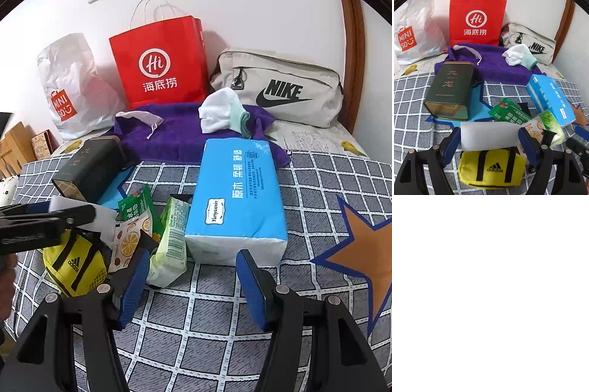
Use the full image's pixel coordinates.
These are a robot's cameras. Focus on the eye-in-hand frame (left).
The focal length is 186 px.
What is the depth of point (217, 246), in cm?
15.5
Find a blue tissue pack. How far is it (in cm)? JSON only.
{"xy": [237, 199], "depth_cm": 16.3}
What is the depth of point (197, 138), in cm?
34.6
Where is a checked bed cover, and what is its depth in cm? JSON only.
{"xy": [340, 187], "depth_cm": 22.4}
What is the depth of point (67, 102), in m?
0.37
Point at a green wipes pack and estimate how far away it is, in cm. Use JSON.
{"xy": [172, 241], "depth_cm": 14.5}
